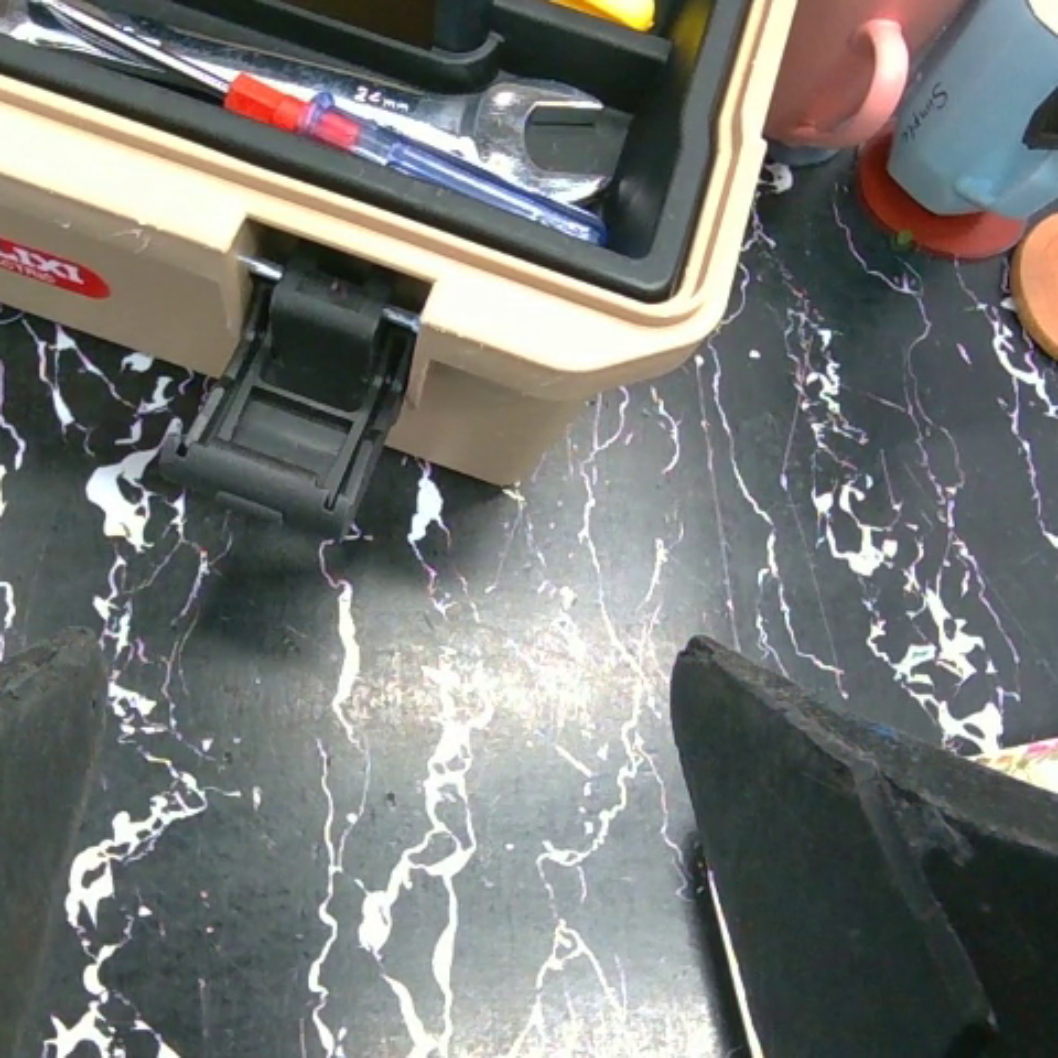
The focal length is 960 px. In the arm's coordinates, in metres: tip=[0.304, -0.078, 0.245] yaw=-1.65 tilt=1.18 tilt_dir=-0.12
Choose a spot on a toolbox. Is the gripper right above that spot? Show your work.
Toolbox: pixel (402, 320)
Where the gripper would land: (338, 760)
Offset right in the image ≈ 0.010 m
Offset up in the image ≈ 0.099 m
Image right, in the arm's axes = (cos(yaw), sin(yaw)) = (cos(-1.65), sin(-1.65)) = (-0.079, -0.997)
Image up, in the arm's axes = (-sin(yaw), cos(yaw)) = (0.997, -0.079)
Move = offset right × image right + offset up × image up = 0.010 × (-0.079, -0.997) + 0.099 × (0.997, -0.079) = (0.098, -0.018) m
Target = tip + move = (0.304, -0.078) + (0.098, -0.018) = (0.402, -0.096) m
Distance to move = √(0.098² + (-0.018)²) = 0.100 m
Lined up (within 0.02 m)? 0.100 ≥ 0.02, so no
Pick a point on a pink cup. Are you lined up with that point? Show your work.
Pink cup: pixel (862, 60)
Where the gripper would land: (338, 760)
Offset right in the image ≈ 0.202 m
Offset up in the image ≈ 0.268 m
Image right, in the arm's axes = (cos(yaw), sin(yaw)) = (cos(-1.65), sin(-1.65)) = (-0.079, -0.997)
Image up, in the arm's axes = (-sin(yaw), cos(yaw)) = (0.997, -0.079)
Move = offset right × image right + offset up × image up = 0.202 × (-0.079, -0.997) + 0.268 × (0.997, -0.079) = (0.251, -0.223) m
Target = tip + move = (0.304, -0.078) + (0.251, -0.223) = (0.555, -0.301) m
Distance to move = √(0.251² + (-0.223)²) = 0.336 m
Lined up (within 0.02 m)? 0.336 ≥ 0.02, so no
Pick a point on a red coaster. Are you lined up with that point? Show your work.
Red coaster: pixel (973, 236)
Where the gripper would land: (338, 760)
Offset right in the image ≈ 0.302 m
Offset up in the image ≈ 0.246 m
Image right, in the arm's axes = (cos(yaw), sin(yaw)) = (cos(-1.65), sin(-1.65)) = (-0.079, -0.997)
Image up, in the arm's axes = (-sin(yaw), cos(yaw)) = (0.997, -0.079)
Move = offset right × image right + offset up × image up = 0.302 × (-0.079, -0.997) + 0.246 × (0.997, -0.079) = (0.221, -0.321) m
Target = tip + move = (0.304, -0.078) + (0.221, -0.321) = (0.525, -0.399) m
Distance to move = √(0.221² + (-0.321)²) = 0.390 m
Lined up (within 0.02 m)? 0.390 ≥ 0.02, so no
